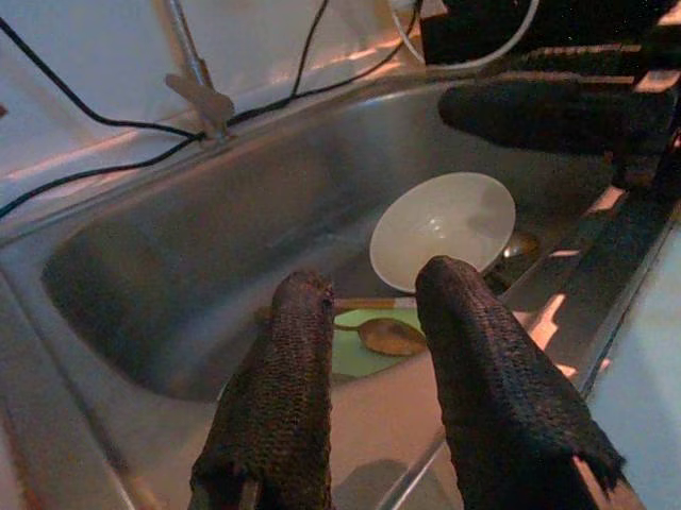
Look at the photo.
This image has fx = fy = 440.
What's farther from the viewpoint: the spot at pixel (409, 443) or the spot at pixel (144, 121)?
the spot at pixel (144, 121)

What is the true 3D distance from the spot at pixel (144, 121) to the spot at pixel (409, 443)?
approximately 19.0 in

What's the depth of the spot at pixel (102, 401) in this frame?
approximately 6.0 in

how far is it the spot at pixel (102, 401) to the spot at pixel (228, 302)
approximately 12.4 in

